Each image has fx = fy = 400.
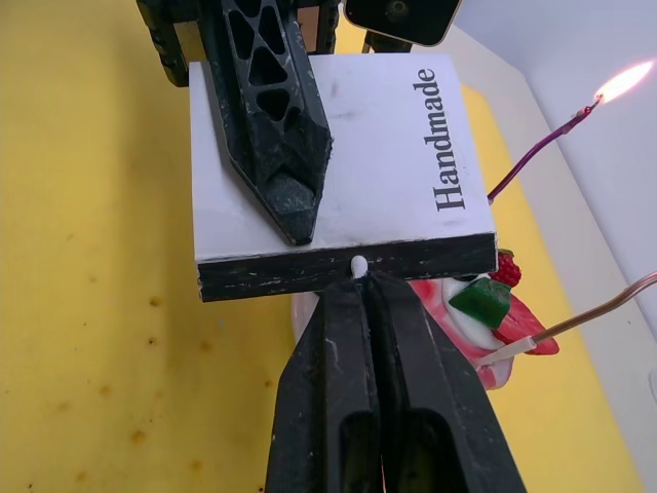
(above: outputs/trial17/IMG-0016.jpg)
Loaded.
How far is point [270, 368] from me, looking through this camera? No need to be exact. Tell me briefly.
The estimated depth of point [270, 368] from the camera is 19 cm.
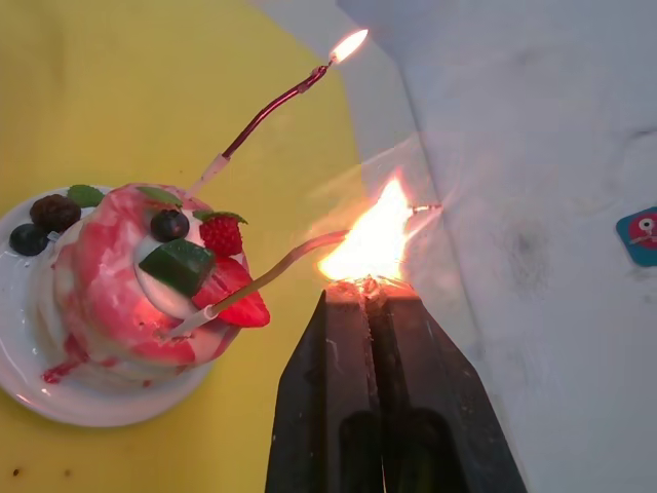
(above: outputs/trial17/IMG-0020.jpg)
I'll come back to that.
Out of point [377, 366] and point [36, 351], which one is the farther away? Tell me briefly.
Between point [377, 366] and point [36, 351], the greater distance from the camera belongs to point [36, 351].
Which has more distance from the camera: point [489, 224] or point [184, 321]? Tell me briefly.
Checking point [184, 321] against point [489, 224], the farther from the camera turns out to be point [489, 224].
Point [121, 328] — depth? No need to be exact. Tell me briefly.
Looking through the camera, point [121, 328] is about 15 cm away.
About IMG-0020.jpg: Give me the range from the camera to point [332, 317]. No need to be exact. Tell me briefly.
Relative to the camera, point [332, 317] sits at a depth of 8 cm.
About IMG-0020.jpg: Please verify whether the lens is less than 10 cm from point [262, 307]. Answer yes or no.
no
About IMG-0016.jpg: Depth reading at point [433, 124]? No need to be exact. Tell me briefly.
Point [433, 124] lies at roughly 12 cm from the camera.
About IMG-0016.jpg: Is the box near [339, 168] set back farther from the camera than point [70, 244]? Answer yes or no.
no
